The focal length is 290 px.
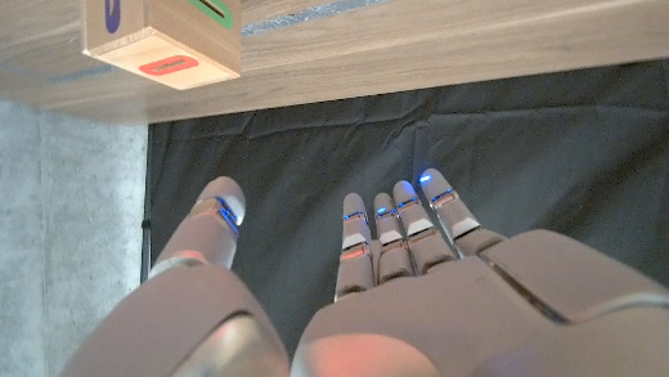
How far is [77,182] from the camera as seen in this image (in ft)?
2.519

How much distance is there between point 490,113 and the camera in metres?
0.513

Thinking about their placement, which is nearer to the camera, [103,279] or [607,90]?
[607,90]

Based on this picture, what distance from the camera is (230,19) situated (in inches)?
11.77

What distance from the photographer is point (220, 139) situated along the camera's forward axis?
0.758 m

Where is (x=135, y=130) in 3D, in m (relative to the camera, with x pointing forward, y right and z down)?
(0.861, -0.554, -0.145)

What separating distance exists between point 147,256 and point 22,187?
0.947 ft

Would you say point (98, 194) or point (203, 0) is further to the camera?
point (98, 194)

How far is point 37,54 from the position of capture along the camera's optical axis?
49.2 centimetres

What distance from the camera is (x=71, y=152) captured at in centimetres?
76.0

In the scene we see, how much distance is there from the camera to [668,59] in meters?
0.423

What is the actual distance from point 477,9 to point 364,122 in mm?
302

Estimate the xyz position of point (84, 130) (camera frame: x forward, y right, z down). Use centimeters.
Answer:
(77.7, -62.3, -12.9)

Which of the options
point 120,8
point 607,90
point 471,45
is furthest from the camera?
point 607,90

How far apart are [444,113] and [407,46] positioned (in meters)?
0.183

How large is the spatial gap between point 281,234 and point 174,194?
355 mm

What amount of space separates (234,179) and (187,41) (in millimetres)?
502

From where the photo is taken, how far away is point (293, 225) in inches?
25.99

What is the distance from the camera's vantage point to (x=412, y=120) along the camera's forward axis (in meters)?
0.567

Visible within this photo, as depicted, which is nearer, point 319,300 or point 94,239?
point 319,300

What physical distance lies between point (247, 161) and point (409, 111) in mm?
398

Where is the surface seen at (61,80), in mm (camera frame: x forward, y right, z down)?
(576, -495, -177)

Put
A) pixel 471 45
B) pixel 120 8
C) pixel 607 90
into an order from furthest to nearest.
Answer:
1. pixel 607 90
2. pixel 471 45
3. pixel 120 8
